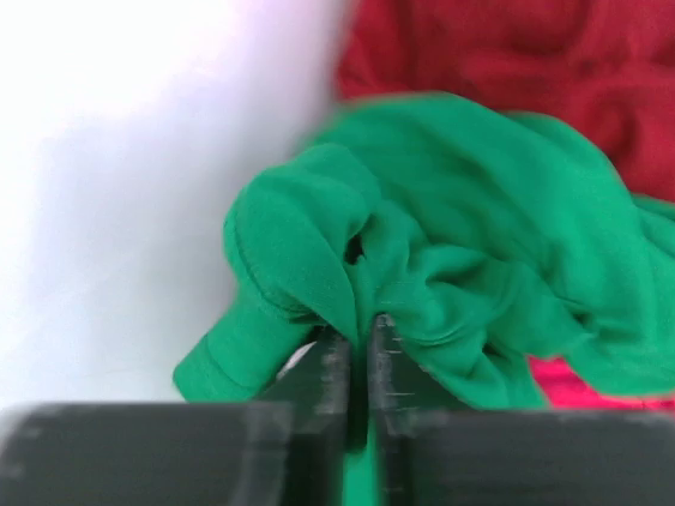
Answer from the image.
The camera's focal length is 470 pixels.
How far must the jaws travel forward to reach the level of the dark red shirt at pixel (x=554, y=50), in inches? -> 5.7 in
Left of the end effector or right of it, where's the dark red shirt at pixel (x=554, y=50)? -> Right
